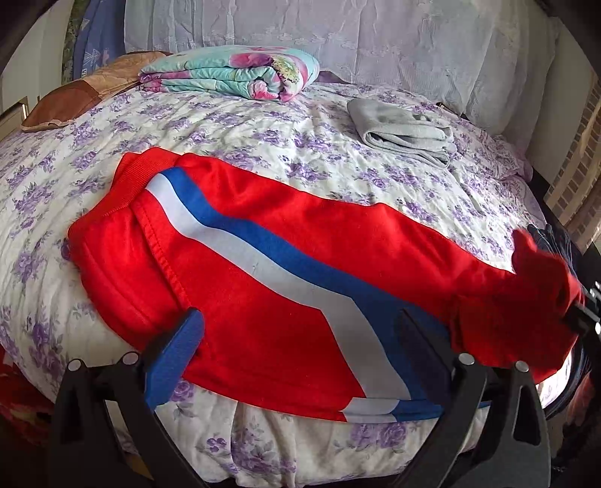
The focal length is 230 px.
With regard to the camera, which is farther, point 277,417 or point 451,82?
point 451,82

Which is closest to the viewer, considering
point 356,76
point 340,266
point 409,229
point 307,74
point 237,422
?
point 237,422

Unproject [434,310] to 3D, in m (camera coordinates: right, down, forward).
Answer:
(0.110, 0.053, 0.160)

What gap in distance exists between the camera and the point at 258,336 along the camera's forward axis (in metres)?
0.119

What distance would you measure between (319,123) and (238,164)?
9.65 inches

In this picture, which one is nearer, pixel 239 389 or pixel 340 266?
pixel 239 389

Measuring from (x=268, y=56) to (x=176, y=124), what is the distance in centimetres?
27.8

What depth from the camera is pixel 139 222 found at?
0.370ft

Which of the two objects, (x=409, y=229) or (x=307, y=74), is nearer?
(x=409, y=229)

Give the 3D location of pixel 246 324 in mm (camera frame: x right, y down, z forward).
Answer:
(-29, 43, 120)

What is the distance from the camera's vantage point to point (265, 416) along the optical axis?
9.9cm

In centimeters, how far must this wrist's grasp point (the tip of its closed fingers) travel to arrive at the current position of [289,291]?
1.5

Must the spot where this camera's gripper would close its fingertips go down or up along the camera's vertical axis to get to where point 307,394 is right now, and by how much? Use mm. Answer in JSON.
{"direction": "down", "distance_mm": 44}

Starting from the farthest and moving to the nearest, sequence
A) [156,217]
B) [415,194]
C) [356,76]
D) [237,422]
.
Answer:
[356,76] > [415,194] > [156,217] > [237,422]

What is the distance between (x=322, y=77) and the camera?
707 millimetres

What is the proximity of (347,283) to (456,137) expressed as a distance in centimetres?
81.2

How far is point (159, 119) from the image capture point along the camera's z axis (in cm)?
29.0

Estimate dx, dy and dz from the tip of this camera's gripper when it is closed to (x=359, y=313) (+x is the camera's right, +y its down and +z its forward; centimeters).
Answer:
(4.0, 0.9, 1.4)

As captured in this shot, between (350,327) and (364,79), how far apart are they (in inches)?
35.04

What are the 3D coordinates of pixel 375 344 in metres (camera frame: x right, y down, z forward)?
(0.048, 0.061, 0.130)

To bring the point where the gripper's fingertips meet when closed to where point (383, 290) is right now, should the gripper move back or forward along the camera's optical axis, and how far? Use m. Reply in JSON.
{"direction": "forward", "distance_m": 0.033}

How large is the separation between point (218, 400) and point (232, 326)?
0.044 meters

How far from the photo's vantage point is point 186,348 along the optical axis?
0.285 ft

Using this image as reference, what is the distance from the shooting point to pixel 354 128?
45.1 cm

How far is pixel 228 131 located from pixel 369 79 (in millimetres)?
705

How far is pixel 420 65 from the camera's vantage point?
556mm

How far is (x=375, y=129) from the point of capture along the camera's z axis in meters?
0.375
